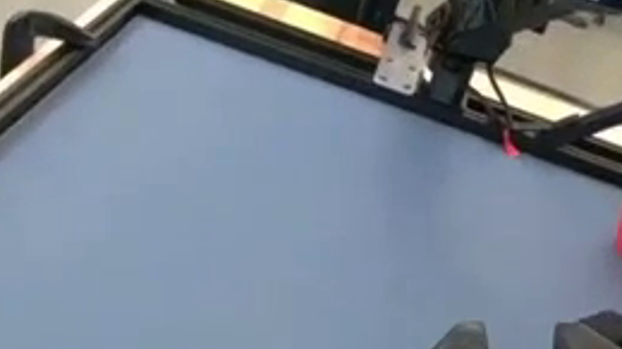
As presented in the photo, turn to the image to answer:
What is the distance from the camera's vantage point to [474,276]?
28.27 inches

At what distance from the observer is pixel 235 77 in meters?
0.90

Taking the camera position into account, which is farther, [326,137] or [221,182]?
[326,137]

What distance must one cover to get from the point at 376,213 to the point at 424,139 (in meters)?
0.17

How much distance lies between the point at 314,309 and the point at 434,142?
0.33m

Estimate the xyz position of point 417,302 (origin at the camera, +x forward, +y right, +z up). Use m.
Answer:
(0.672, 0.095, -0.112)

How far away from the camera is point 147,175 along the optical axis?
2.382ft

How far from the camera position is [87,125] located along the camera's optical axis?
76.3 cm

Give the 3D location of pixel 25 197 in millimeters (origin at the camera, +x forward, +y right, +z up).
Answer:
(666, -222, -20)

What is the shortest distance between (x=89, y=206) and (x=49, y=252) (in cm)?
6.2

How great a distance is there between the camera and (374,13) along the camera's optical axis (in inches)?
53.90

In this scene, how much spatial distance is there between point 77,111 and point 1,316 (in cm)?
26.2

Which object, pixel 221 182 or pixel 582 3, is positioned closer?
pixel 582 3

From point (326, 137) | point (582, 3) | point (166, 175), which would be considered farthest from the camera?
point (326, 137)

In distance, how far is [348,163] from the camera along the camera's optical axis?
0.82 metres

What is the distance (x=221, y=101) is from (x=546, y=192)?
377 millimetres

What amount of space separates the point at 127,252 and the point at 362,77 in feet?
1.36

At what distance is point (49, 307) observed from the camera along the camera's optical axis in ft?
1.91

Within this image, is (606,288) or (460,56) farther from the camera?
(460,56)

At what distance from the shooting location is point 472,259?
2.421 ft

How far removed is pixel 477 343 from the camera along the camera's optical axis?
0.09 meters

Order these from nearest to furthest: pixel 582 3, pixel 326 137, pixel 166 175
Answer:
pixel 582 3 < pixel 166 175 < pixel 326 137

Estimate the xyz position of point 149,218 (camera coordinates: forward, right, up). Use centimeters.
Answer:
(68.0, -13.0, -3.8)
